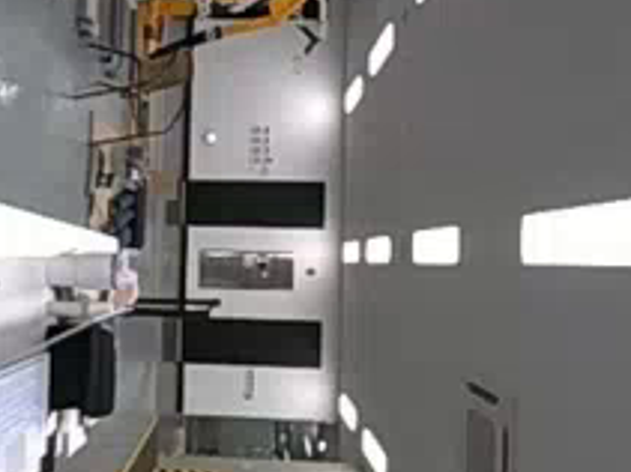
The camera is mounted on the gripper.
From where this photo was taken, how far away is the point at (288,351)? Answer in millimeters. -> 8471mm
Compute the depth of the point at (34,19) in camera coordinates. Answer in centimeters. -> 325.3cm
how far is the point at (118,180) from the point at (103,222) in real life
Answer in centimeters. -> 50.1cm
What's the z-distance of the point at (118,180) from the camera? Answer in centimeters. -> 502.9cm
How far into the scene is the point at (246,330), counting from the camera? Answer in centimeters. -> 838.5cm
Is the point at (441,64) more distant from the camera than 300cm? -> yes
